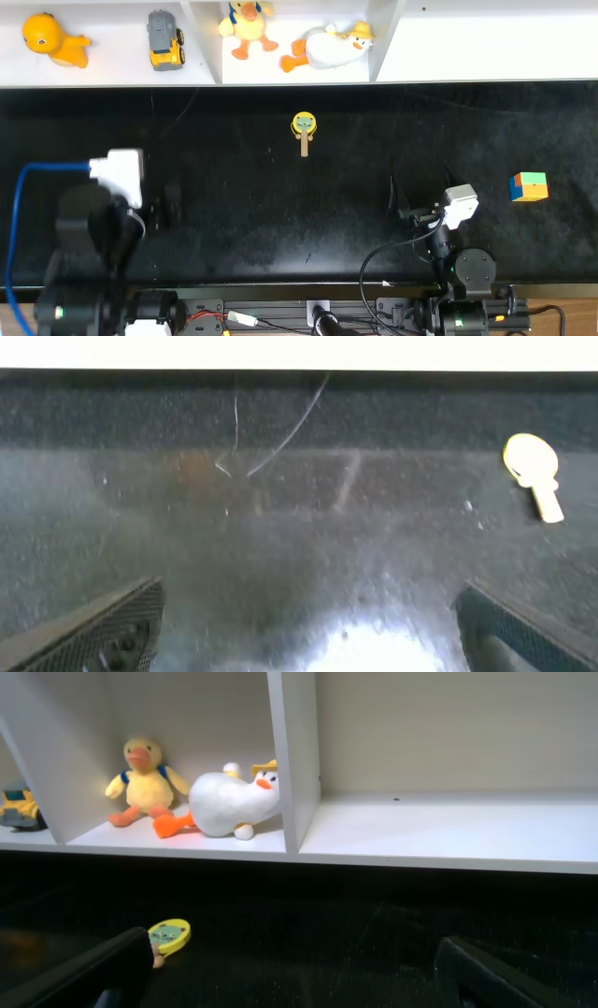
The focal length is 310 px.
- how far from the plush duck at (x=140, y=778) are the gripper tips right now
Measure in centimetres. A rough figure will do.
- 42 cm
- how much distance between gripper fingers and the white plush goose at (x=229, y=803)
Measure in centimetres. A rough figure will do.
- 25 cm
